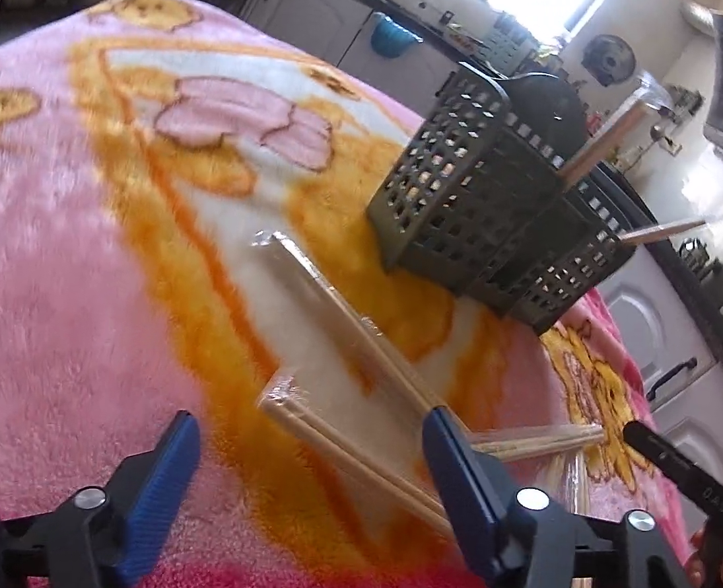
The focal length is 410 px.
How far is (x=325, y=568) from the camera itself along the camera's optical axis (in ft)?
0.35

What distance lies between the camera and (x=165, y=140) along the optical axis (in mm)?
203

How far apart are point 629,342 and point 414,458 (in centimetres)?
80.6

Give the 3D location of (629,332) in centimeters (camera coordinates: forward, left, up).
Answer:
(74.9, -59.2, -7.1)

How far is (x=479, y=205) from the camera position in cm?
22.1

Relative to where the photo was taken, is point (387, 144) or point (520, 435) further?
point (387, 144)

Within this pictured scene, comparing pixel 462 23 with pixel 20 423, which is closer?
pixel 20 423

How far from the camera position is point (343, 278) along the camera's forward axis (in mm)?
209

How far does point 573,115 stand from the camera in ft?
0.85

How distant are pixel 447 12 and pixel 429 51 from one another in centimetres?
60.4

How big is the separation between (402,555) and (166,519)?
0.294 ft

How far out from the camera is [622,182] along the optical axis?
1090mm

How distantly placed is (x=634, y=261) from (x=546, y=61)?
1.39 meters

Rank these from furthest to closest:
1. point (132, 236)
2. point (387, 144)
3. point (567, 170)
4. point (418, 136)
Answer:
1. point (387, 144)
2. point (418, 136)
3. point (567, 170)
4. point (132, 236)

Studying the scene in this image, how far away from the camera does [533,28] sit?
5.446ft

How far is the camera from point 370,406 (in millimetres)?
163

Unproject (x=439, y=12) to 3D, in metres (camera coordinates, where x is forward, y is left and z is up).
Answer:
(1.652, -0.436, 1.393)

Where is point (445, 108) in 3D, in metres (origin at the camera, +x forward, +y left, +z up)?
(0.229, -0.054, 0.114)

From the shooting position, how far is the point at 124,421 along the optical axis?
0.10 m

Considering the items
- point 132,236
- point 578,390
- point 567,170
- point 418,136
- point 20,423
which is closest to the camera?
point 20,423

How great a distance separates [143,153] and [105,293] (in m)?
0.10

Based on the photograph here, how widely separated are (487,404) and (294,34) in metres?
1.57

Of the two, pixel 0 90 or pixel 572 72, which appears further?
pixel 572 72
